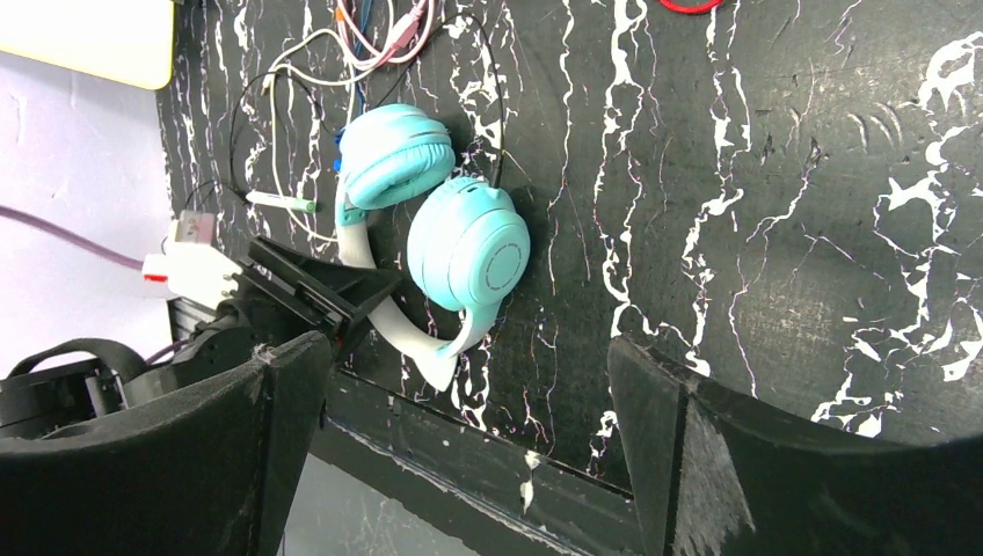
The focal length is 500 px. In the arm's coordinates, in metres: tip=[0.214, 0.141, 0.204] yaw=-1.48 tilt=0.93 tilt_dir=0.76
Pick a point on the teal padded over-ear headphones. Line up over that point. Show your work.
Teal padded over-ear headphones: pixel (468, 232)
Going straight down, the gripper lands at: (683, 265)
Offset right in the image ≈ -0.111 m
Offset up in the image ≈ 0.018 m
Image right, in the arm's axes = (cos(yaw), sin(yaw)) = (cos(-1.48), sin(-1.48)) = (0.091, -0.996)
Image up, in the arm's axes = (-sin(yaw), cos(yaw)) = (0.996, 0.091)
Move = offset right × image right + offset up × image up = -0.111 × (0.091, -0.996) + 0.018 × (0.996, 0.091) = (0.008, 0.112) m
Goal = tip + move = (0.214, 0.141) + (0.008, 0.112) = (0.222, 0.253) m
Length of the move = √(0.008² + 0.112²) = 0.112 m
Lined up before the move (within 0.02 m)? 0.112 ≥ 0.02, so no
